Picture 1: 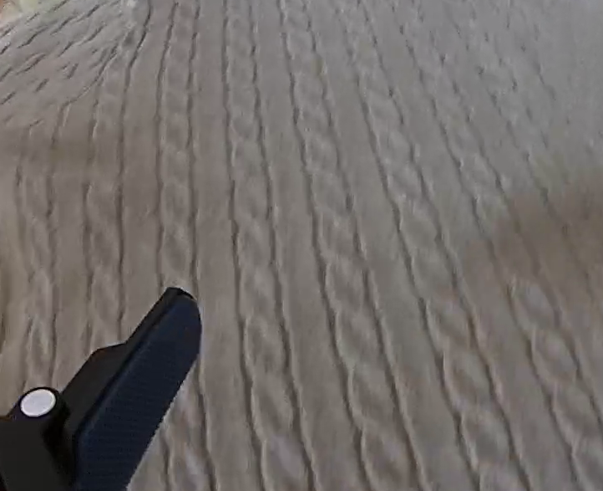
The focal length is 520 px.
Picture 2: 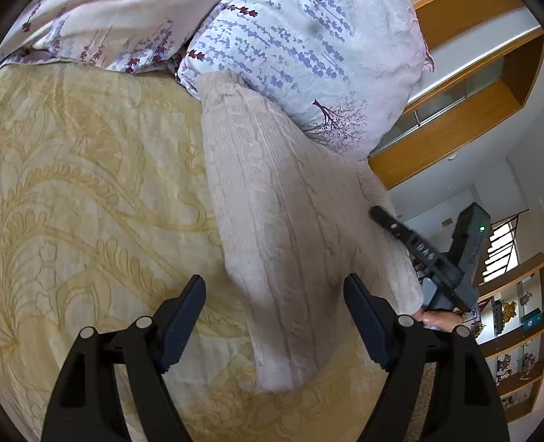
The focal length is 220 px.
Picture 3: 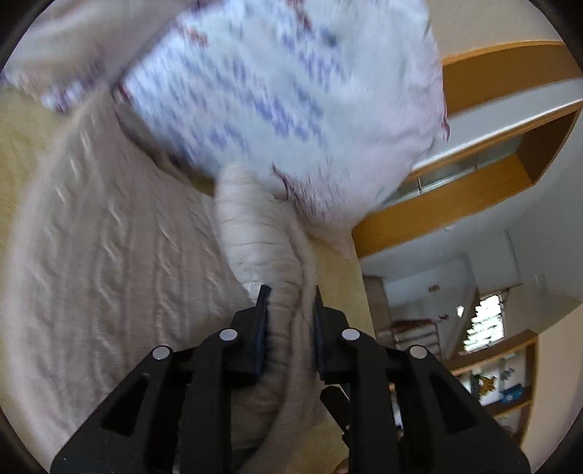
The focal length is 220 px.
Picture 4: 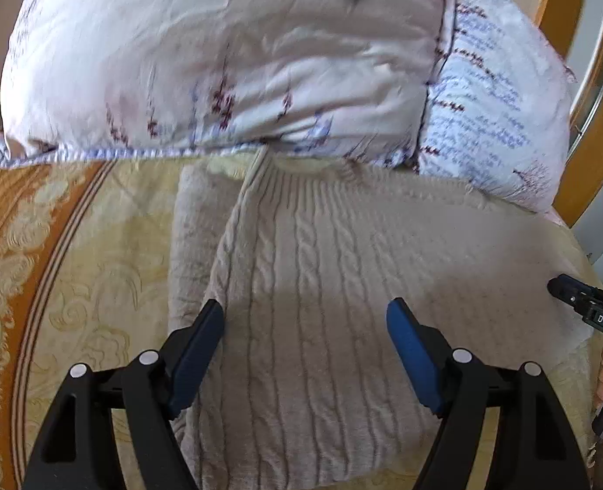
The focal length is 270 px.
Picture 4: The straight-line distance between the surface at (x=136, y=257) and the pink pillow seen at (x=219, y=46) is 17.1 cm.
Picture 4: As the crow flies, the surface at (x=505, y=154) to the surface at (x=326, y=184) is 27.6 cm.
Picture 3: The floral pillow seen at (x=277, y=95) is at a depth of 14.8 cm.
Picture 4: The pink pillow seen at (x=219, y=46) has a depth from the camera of 16.3 cm.
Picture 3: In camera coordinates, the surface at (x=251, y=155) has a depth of 17.7 cm.
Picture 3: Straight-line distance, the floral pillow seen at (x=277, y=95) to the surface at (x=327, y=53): 6.0 cm.
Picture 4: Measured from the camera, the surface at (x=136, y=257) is 15.6 cm away.
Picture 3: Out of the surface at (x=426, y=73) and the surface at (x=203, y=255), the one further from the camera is the surface at (x=426, y=73).
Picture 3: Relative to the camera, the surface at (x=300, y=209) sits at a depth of 25.3 cm.
